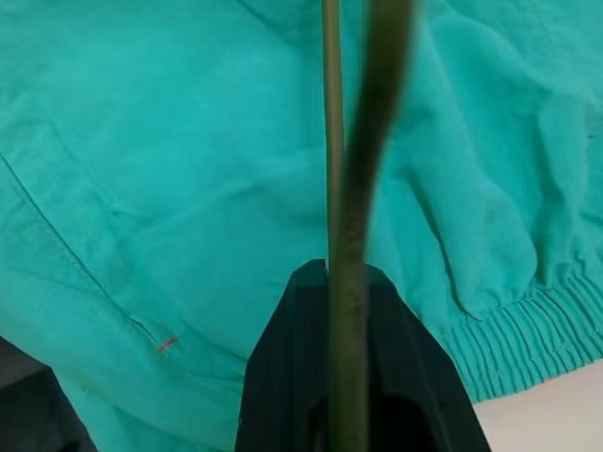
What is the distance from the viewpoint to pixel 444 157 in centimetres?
12.2

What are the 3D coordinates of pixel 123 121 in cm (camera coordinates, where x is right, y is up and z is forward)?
(-5.5, 3.2, 12.5)

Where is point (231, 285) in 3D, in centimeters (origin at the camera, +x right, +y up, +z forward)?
(-2.1, -1.8, 12.2)

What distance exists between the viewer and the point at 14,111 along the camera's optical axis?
0.403ft

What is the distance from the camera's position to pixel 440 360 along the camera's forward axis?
0.066 meters

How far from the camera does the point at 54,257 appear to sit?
0.382ft

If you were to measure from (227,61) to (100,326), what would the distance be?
0.088 meters

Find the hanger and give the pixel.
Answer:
(349, 244)

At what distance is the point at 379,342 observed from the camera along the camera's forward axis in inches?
2.57

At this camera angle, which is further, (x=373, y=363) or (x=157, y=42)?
(x=157, y=42)

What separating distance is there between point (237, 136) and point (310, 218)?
3.4 centimetres

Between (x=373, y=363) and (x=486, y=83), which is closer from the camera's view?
(x=373, y=363)

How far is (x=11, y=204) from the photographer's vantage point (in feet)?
0.393

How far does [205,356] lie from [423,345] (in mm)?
75

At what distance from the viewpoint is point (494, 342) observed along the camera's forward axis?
0.415 feet

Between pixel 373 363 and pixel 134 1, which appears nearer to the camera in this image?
pixel 373 363

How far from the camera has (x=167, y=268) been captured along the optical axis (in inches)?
4.80

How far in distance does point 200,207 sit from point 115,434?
0.067m
